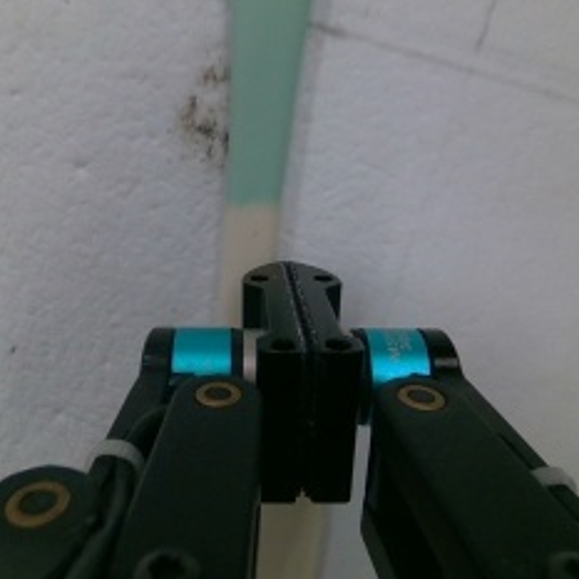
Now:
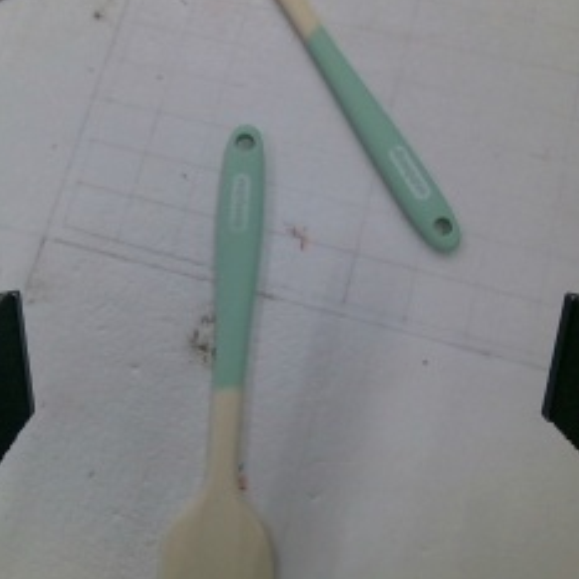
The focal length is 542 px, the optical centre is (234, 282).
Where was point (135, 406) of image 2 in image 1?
[83, 236]
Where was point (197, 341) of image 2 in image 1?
[195, 118]
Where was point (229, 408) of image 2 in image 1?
[254, 243]
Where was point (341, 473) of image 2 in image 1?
hidden
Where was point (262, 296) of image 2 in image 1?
[320, 32]
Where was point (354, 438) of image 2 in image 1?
[474, 299]
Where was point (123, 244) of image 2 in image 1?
out of view
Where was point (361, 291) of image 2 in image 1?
[515, 25]
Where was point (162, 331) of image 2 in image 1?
[129, 98]
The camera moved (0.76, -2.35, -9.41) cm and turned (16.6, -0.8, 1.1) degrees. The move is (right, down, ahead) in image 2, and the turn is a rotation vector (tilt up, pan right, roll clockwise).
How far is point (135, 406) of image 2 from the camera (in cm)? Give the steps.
In image 1: (83, 236)
Lens distortion: small
Corrected for the turn = (83, 236) rotated by (-16.6, 0.8, -1.1) degrees = (89, 398)
Parallax in x = 89 - 135 = -46 px
Pixels from centre = 89 - 234 = -145 px
Depth = (focal length * move right - pixels from centre * move ahead) / parallax = (542 * 0.76 - (-145) * (-9.41)) / (-46) = (411.92 - 1364.45) / (-46) = -952.53 / (-46) = 20.7 cm
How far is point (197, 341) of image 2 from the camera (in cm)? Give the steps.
In image 1: (195, 118)
Lens distortion: small
Corrected for the turn = (195, 118) rotated by (-16.6, 0.8, -1.1) degrees = (203, 281)
Parallax in y = 281 - 341 = -60 px
Pixels from centre = 281 - 282 = -1 px
Depth = (focal length * move down - pixels from centre * move ahead) / parallax = (542 * (-2.35) - (-1) * (-9.41)) / (-60) = (-1273.7 - 9.41) / (-60) = -1283.11 / (-60) = 21.4 cm
